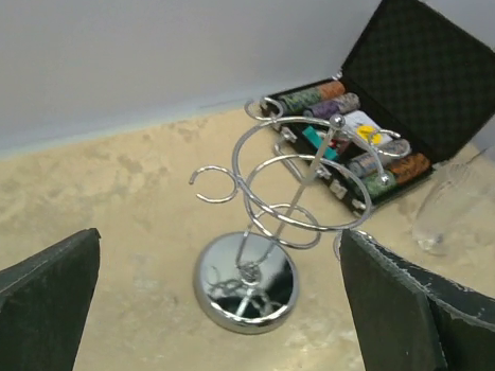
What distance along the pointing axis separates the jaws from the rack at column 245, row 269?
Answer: Roughly 19.2 cm
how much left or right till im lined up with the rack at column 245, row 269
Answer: 1.5 cm right
